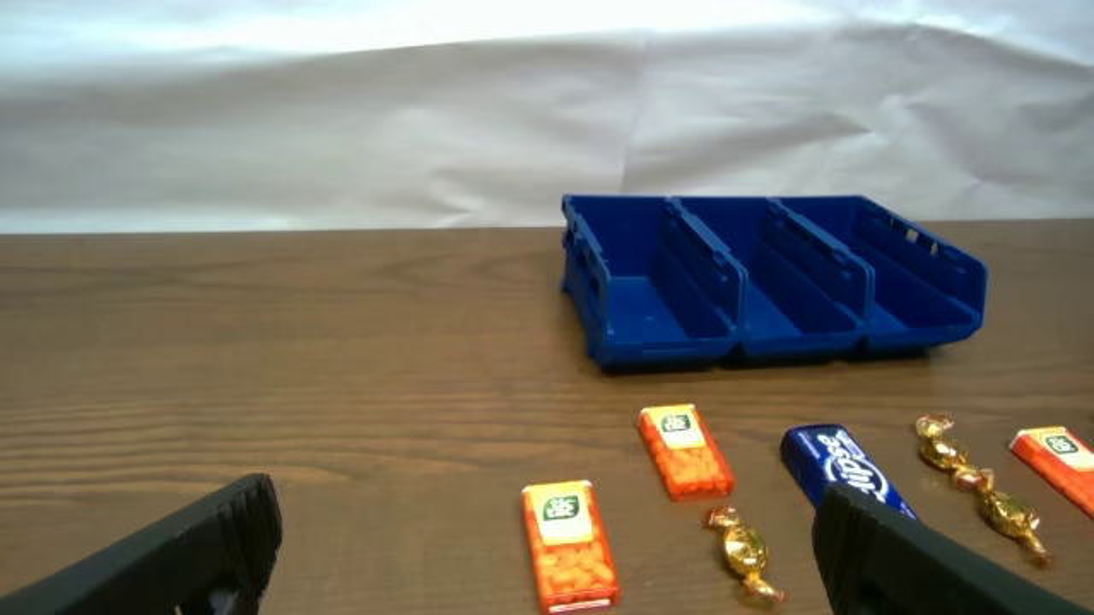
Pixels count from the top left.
The real-world length of the orange candy at <696, 477> comes to approximately 6 cm.
Measured in 3D, the distance from the blue tray at <708, 279> to the orange candy at <696, 477> is 16 cm.
